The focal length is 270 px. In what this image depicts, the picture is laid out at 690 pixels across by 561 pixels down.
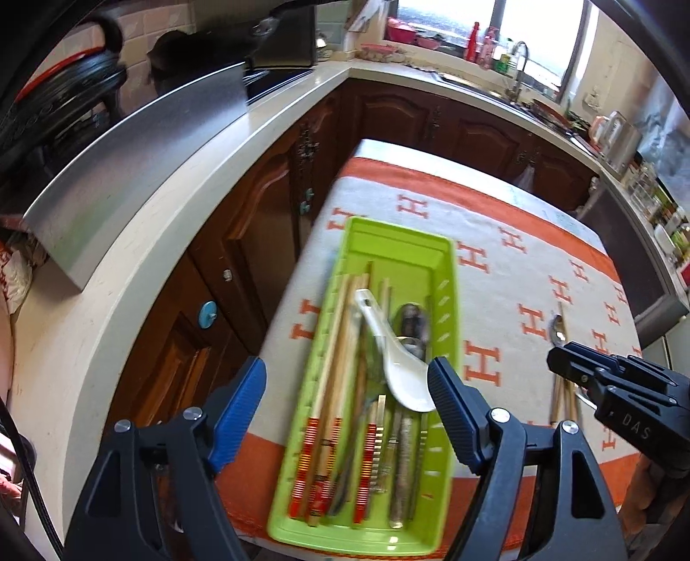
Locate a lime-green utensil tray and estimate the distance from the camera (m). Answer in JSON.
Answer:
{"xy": [448, 276], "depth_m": 0.258}

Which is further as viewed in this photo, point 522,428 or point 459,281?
point 459,281

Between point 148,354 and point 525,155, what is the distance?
118.2 centimetres

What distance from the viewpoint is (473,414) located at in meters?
0.07

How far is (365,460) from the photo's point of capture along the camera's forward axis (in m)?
0.18

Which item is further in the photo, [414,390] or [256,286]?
[256,286]

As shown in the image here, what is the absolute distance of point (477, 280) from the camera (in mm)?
304

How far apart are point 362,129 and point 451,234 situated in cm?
71.5

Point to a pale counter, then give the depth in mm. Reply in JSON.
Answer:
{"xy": [142, 241], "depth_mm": 171}

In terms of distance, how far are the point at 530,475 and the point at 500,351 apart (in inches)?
5.90

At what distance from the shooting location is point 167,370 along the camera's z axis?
25.3 cm

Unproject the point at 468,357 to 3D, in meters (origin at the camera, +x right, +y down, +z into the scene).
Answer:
(0.130, 0.067, 0.246)

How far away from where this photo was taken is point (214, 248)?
306mm

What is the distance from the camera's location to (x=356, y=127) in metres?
0.83

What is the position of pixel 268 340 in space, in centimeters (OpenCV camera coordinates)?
(-7.0, 4.5, 24.1)

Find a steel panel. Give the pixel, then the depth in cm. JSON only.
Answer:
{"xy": [129, 181], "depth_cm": 16.7}

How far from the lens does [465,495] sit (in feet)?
0.55

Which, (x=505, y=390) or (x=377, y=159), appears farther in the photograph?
(x=377, y=159)

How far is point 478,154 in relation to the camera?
2.623ft

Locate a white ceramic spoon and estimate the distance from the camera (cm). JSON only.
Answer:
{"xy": [388, 345], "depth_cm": 22.4}

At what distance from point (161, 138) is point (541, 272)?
20.71 inches
